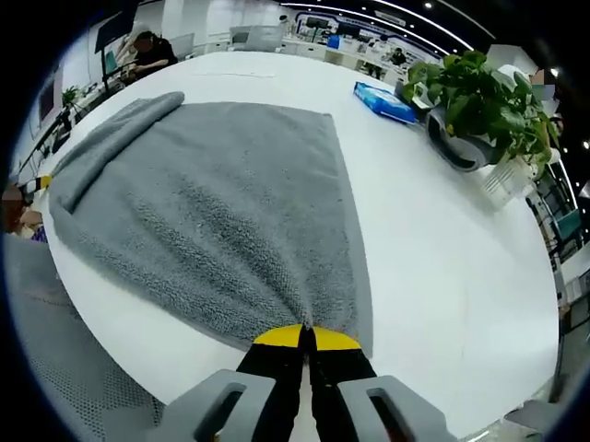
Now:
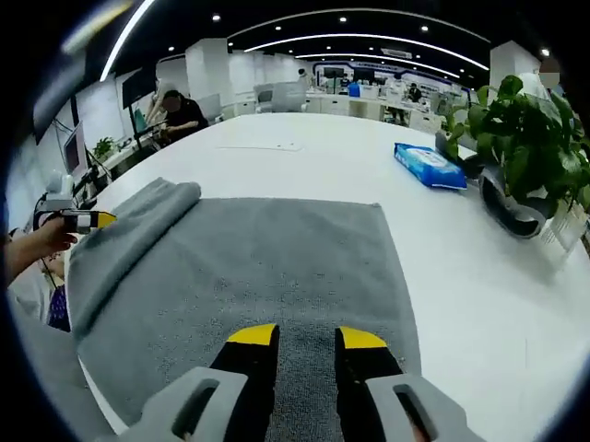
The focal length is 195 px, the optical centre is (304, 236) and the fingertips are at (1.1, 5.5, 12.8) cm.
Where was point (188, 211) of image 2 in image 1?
[172, 111]
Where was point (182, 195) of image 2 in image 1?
[169, 99]
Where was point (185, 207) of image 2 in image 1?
[170, 108]
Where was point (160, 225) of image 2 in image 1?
[149, 119]
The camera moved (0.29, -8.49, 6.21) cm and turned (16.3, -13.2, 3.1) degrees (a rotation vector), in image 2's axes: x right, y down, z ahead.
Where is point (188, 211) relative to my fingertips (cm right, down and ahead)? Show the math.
Match in image 1: (172, 111)
Lens distortion: too large to triangulate
Depth by eye ≈ 25.7 cm
Right of the camera ≈ -17.6 cm
Down from the camera ≈ -3.9 cm
From the fingertips = (right, down, depth) - fingertips = (-17.6, -3.9, 25.7) - (1.1, 5.5, 12.8) = (-18.7, -9.4, 12.9) cm
Would the fingertips close on that exact spot? no
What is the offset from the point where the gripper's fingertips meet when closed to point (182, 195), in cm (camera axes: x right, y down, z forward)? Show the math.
Match in image 1: (169, 99)
Lens distortion: too large to triangulate
Depth by eye ≈ 24.9 cm
Right of the camera ≈ -18.5 cm
Down from the camera ≈ -6.3 cm
From the fingertips = (right, down, depth) - fingertips = (-18.5, -6.3, 24.9) - (1.1, 5.5, 12.8) = (-19.6, -11.8, 12.1) cm
Would the fingertips close on that exact spot? no
